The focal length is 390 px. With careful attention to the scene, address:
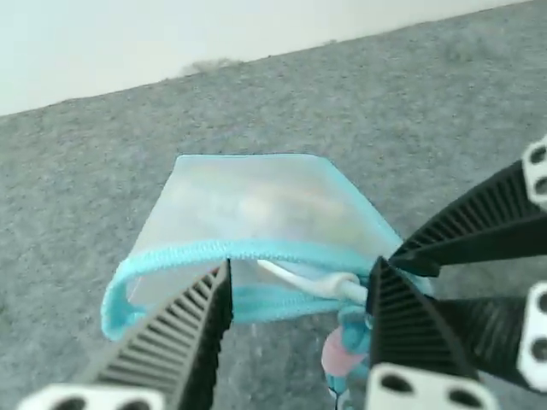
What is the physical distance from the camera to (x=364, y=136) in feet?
1.064

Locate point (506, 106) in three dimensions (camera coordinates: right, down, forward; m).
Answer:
(0.206, -0.087, 0.340)

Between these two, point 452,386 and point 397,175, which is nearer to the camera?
point 452,386

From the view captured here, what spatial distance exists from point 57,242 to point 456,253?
0.257m

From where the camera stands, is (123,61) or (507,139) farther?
(123,61)

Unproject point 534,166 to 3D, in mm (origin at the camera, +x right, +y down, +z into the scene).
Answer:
(88, -13, 129)

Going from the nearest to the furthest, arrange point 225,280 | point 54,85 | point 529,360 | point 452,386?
point 452,386
point 529,360
point 225,280
point 54,85

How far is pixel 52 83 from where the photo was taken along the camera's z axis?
1.207 feet

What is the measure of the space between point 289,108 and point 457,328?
0.262 meters

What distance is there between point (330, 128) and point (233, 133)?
8.4 cm

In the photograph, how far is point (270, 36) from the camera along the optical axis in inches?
15.52

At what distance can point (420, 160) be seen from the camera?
1.013ft

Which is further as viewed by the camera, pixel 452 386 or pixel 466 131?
pixel 466 131

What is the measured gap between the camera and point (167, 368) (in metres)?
0.082

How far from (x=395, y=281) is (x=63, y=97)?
0.382m

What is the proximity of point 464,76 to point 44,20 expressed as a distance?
38.1 cm

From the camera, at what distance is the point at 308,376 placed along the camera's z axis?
20.9 centimetres

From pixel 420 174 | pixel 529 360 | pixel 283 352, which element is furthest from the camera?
pixel 420 174

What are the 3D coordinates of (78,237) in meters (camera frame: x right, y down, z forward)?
(-0.138, 0.023, 0.275)

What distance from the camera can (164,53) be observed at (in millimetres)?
377

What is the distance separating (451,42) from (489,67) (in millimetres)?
54

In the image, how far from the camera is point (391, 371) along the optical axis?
3.04 inches

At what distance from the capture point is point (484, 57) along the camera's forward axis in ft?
1.265
